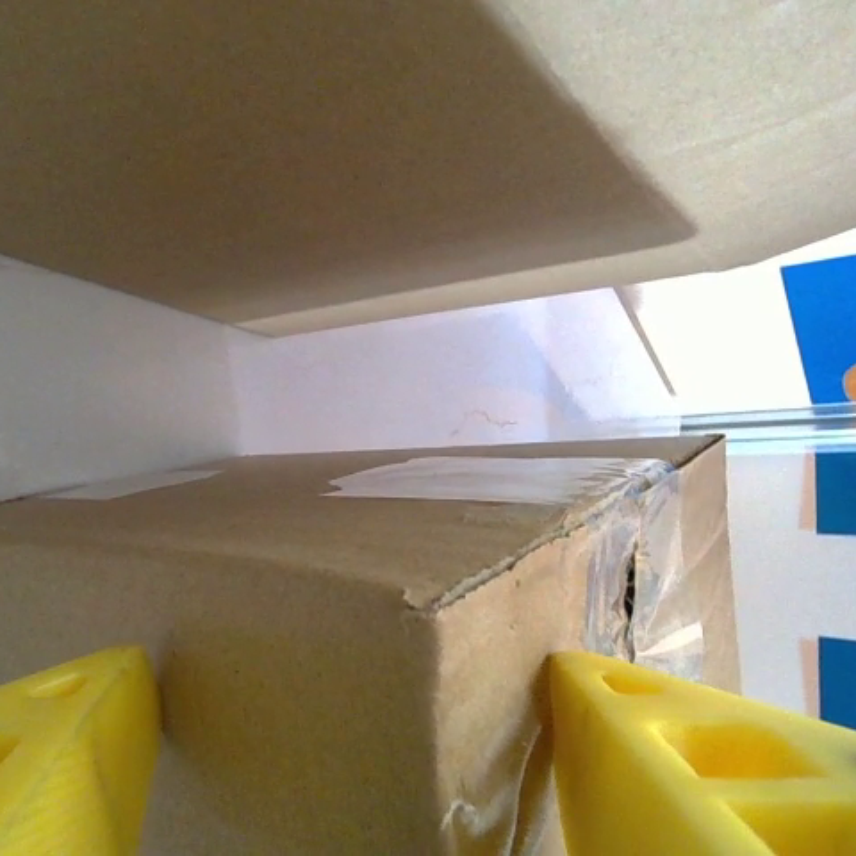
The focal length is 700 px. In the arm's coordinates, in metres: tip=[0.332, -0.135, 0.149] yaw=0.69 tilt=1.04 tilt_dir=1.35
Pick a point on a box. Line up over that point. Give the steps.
Box: at (350, 619)
Spot straight below the gripper: (344, 688)
Gap right in the picture ≈ -0.016 m
Gap up in the picture ≈ 0.012 m
Picture right, in the arm's axes = (cos(yaw), sin(yaw)) = (cos(0.69), sin(0.69)) = (0.771, 0.637)
Picture up, in the arm's axes = (-sin(yaw), cos(yaw)) = (-0.637, 0.771)
Move = gap right · picture right + gap up · picture up = -0.016 · (0.771, 0.637) + 0.012 · (-0.637, 0.771) = (-0.020, -0.001) m
Goal = tip + move = (0.332, -0.135) + (-0.020, -0.001) = (0.312, -0.136) m
Length of the move = √((-0.020)² + (-0.001)²) = 0.02002 m
Lined up before the move (within 0.02 m)? 0.02002 ≥ 0.02, so no
